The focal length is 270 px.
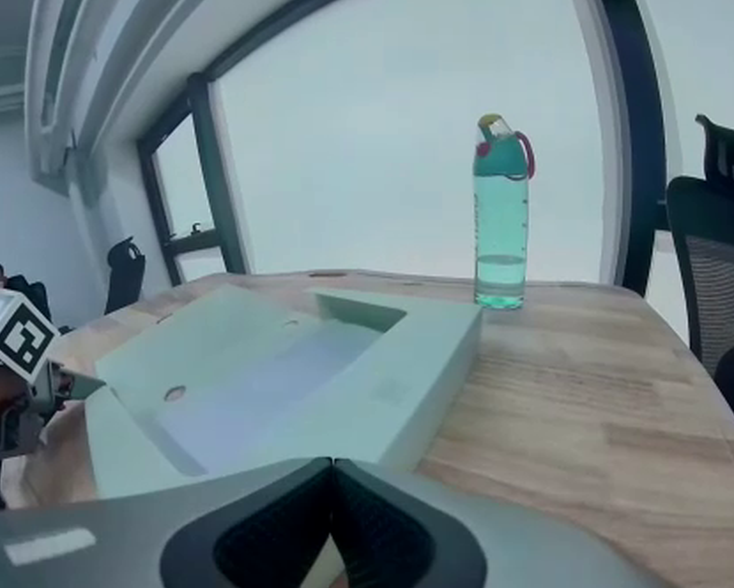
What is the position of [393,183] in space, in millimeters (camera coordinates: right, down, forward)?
(93, -375, 887)

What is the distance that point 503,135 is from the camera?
0.32m

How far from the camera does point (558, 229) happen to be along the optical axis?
69.0 centimetres

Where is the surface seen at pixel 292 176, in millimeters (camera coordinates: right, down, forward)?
(-305, -507, 1074)

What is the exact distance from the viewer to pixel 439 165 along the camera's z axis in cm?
79.6

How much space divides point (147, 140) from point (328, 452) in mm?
2353

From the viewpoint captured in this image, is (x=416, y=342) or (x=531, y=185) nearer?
(x=416, y=342)

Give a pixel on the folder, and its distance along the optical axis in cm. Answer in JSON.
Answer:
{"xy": [294, 367], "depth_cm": 26.9}

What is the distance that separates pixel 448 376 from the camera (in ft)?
0.60

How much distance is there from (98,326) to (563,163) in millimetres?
1418

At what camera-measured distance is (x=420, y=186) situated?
848 mm

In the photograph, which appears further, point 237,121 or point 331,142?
point 237,121

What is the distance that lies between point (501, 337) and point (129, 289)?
1675 millimetres

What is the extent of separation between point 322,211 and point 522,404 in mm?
1009

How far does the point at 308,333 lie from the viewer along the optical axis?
1.122 feet

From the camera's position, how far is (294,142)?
1013 millimetres

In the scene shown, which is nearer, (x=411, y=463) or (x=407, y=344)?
(x=411, y=463)

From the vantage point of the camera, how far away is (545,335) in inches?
11.80
